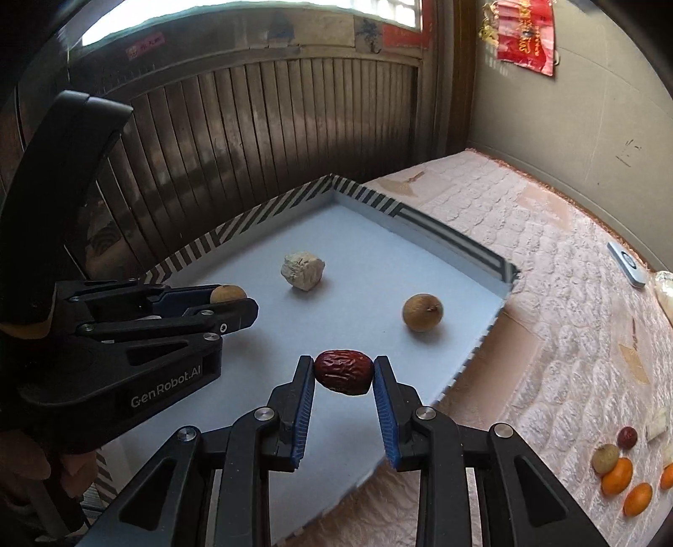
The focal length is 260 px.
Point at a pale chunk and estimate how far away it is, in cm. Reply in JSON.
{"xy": [302, 270], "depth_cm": 18.7}
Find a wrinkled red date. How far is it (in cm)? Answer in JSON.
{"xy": [344, 373], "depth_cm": 10.9}
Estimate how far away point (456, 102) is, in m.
0.479
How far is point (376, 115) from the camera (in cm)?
41.2
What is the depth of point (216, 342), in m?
0.094
